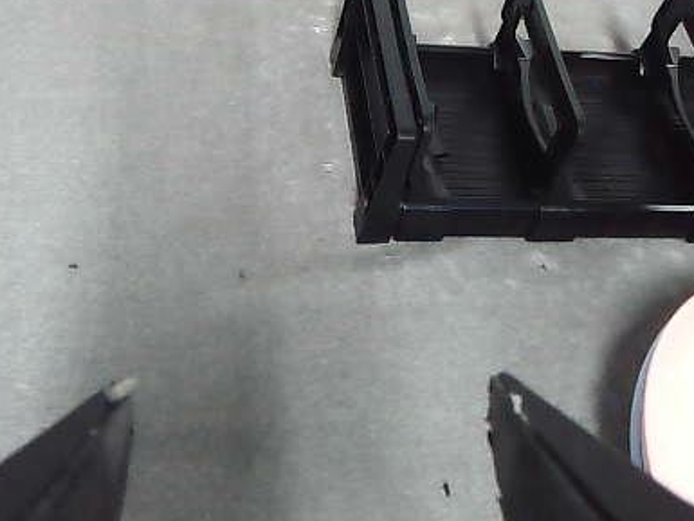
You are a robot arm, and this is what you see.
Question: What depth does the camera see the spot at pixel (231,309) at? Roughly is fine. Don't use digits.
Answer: Thirty-five centimetres.

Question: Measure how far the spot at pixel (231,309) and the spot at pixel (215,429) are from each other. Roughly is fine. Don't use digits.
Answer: Five centimetres.

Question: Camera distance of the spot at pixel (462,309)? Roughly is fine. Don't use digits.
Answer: Thirty-eight centimetres.

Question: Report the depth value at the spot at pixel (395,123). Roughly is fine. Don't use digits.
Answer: Thirty-two centimetres.

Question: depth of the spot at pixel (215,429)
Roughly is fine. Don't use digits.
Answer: Thirty-three centimetres.

